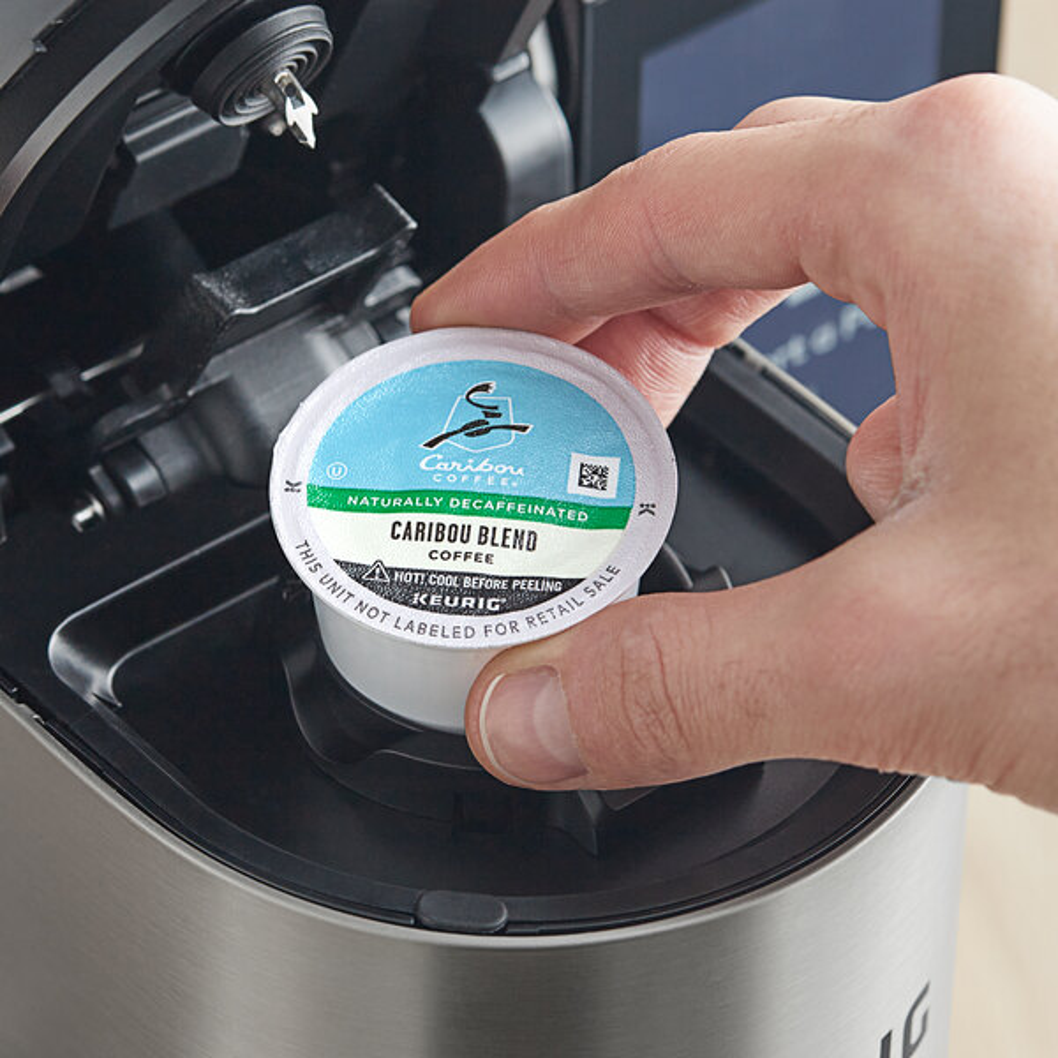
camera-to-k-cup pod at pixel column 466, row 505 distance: 0.302 metres
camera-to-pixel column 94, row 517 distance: 0.333 metres
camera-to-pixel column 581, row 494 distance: 0.304 metres
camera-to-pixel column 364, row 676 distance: 0.305 metres
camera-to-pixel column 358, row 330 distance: 0.347 metres
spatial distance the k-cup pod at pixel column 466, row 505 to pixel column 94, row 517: 0.061 metres
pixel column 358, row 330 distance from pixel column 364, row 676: 0.063 metres
